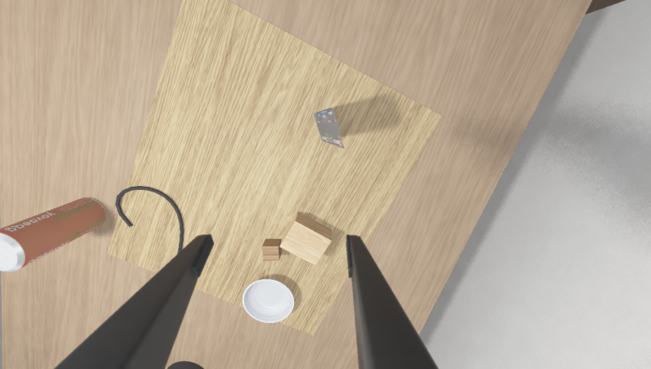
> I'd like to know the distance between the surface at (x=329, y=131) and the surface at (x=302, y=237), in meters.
0.174 m
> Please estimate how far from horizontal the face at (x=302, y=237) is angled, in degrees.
0 deg
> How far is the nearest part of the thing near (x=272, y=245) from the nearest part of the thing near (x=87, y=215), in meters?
0.264 m
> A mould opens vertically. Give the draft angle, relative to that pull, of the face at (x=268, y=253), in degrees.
90 deg
